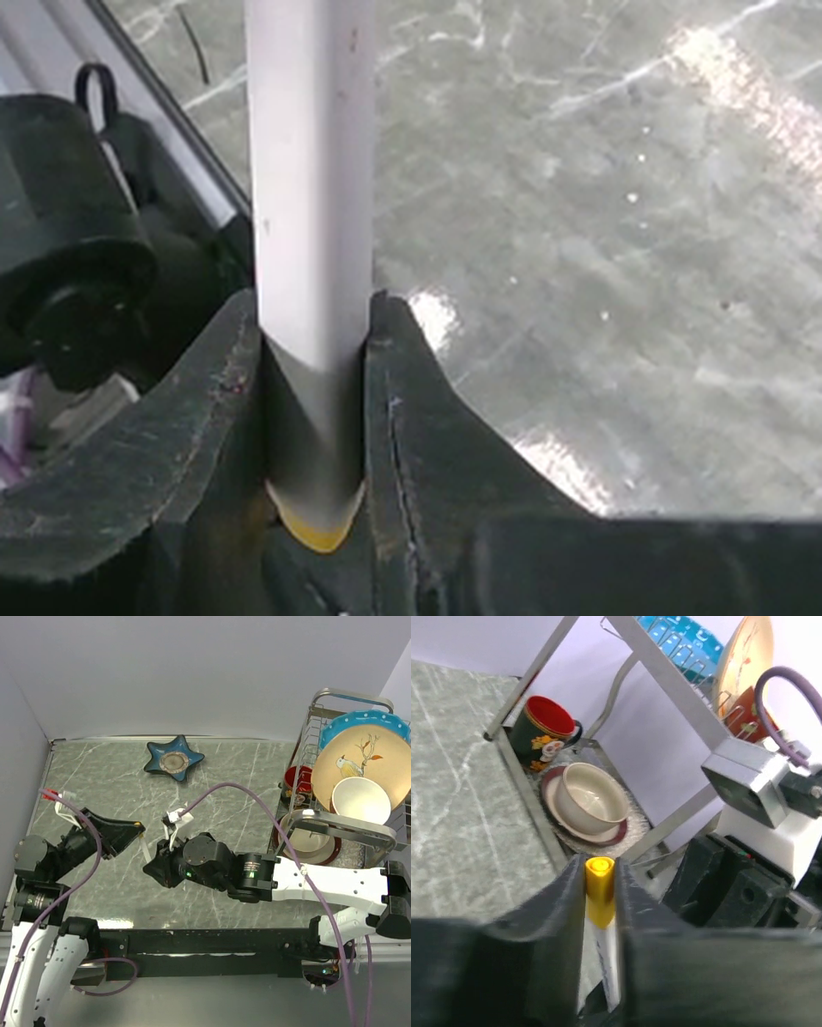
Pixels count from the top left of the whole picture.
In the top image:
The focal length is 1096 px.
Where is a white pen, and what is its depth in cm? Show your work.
Location: (304, 84)
Opposite edges: (248, 39), (373, 39)
Span in pixels = 373 - 248 = 125 px
Real span ~ 1.2 cm
Depth = focal length * real span / span in pixels = 1096 * 1.2 / 125 = 10.5 cm
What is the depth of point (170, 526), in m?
0.073
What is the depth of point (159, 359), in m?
0.413
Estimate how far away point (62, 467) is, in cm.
8.7
